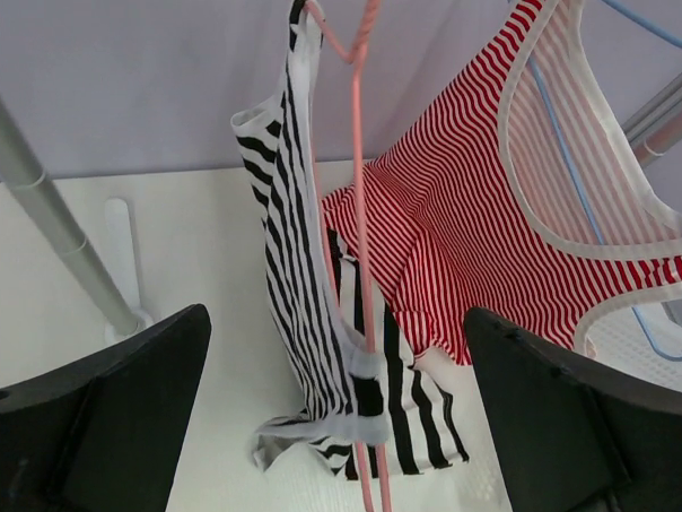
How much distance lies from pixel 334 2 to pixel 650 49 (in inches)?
19.41

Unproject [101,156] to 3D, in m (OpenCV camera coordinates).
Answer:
(-0.322, -0.133, 0.591)

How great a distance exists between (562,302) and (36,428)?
17.75 inches

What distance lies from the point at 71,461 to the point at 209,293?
52.6 centimetres

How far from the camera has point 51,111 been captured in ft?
1.650

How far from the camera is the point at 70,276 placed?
0.556m

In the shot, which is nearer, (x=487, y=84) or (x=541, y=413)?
(x=541, y=413)

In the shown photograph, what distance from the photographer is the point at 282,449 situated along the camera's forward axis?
0.512 m

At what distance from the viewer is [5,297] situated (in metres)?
0.530

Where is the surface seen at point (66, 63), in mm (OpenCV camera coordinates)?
(-282, -197, 451)

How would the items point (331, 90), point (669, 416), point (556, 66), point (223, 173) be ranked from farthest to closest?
point (223, 173) → point (331, 90) → point (556, 66) → point (669, 416)

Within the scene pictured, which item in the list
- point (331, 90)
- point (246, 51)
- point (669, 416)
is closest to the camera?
point (669, 416)

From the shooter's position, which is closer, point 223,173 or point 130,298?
point 130,298

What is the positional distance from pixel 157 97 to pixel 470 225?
404 millimetres

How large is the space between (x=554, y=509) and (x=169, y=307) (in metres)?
0.544

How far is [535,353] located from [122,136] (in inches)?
23.35

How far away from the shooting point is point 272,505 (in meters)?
0.492

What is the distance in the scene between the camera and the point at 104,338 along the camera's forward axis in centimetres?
53.2

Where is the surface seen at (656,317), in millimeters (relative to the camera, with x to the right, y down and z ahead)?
(419, 81, 573)

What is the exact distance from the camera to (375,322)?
567mm

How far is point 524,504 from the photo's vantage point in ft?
0.336

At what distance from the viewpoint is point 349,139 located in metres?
0.678
